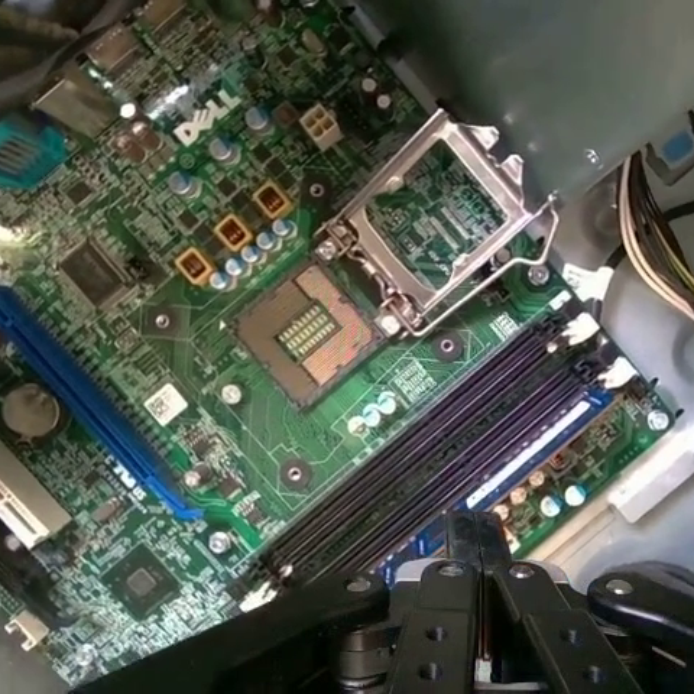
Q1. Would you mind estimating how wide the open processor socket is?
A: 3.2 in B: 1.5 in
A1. B: 1.5 in

